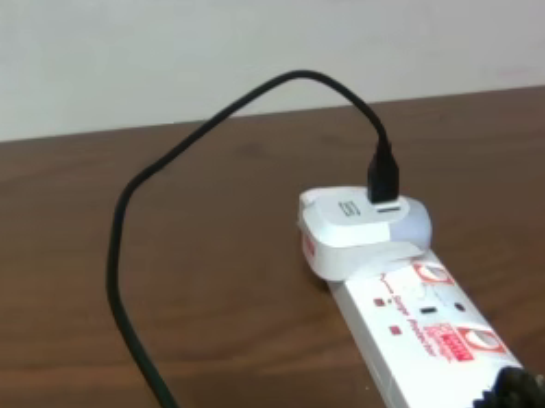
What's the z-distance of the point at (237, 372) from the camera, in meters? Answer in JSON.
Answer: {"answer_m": 0.323}
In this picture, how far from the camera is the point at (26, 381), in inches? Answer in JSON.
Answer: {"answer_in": 12.3}
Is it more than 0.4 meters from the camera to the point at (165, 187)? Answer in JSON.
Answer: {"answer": true}
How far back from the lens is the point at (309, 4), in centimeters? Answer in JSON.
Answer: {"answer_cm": 59.7}
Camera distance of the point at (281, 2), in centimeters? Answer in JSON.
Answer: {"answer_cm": 59.0}
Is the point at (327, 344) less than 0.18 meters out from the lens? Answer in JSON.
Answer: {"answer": false}
